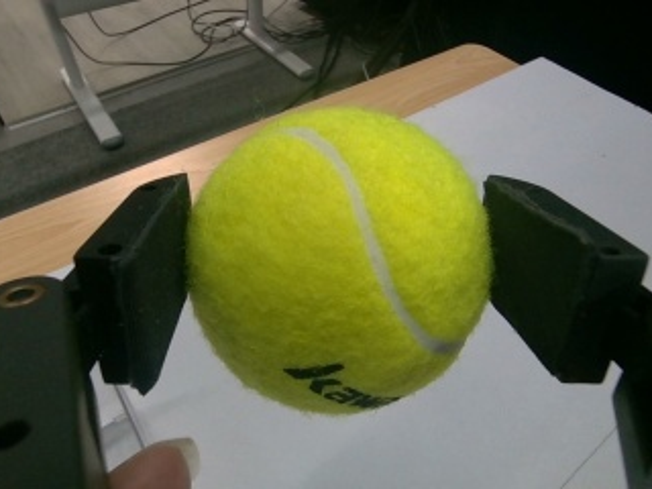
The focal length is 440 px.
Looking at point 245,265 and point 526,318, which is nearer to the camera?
point 245,265

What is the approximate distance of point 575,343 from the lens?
81 mm

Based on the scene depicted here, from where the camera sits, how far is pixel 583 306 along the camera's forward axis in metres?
0.078

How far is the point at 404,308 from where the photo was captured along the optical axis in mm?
69

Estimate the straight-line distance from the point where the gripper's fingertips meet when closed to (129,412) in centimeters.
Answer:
20.6

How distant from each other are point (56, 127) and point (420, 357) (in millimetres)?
1771

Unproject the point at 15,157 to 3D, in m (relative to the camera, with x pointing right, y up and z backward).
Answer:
(-1.006, 0.280, -1.380)

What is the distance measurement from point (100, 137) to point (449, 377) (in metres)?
1.468

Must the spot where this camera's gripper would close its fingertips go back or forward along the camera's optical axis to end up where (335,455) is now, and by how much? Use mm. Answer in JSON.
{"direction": "forward", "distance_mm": 136}

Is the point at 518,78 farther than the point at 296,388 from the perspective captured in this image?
Yes

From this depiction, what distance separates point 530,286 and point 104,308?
80 mm

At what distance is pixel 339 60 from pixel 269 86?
0.368 meters

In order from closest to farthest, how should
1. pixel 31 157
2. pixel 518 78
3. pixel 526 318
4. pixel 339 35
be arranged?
pixel 526 318 → pixel 518 78 → pixel 31 157 → pixel 339 35

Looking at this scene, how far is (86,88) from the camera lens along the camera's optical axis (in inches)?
62.55

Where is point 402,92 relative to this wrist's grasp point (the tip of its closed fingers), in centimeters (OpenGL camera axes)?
(9.1, 17.8, -42.8)

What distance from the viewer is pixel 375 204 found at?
67 millimetres

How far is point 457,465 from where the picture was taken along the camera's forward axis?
24.7 cm

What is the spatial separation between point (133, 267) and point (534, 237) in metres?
0.075

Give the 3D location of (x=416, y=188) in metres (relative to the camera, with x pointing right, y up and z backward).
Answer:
(0.014, 0.009, -0.071)

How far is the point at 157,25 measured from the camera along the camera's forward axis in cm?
202.6

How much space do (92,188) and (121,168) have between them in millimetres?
1102

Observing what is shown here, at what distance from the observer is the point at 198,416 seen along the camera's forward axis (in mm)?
249

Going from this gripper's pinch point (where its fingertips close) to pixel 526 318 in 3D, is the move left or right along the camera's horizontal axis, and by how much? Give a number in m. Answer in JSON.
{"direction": "right", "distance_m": 0.041}

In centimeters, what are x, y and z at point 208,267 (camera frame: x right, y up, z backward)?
(-2.0, -0.4, -7.5)

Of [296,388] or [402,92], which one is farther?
[402,92]

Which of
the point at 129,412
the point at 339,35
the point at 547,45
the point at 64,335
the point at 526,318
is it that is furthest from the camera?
the point at 339,35

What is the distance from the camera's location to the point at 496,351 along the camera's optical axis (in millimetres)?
295
